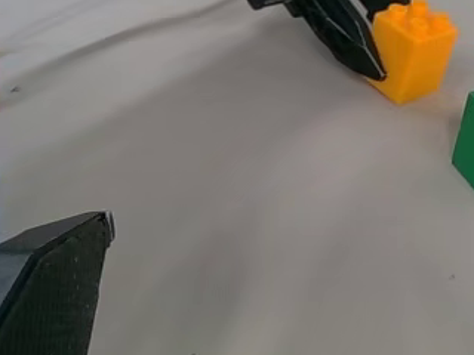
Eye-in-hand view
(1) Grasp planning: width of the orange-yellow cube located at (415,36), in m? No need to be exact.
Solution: Roughly 0.04 meters.
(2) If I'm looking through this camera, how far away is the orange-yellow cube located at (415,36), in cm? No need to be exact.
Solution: Roughly 29 centimeters.
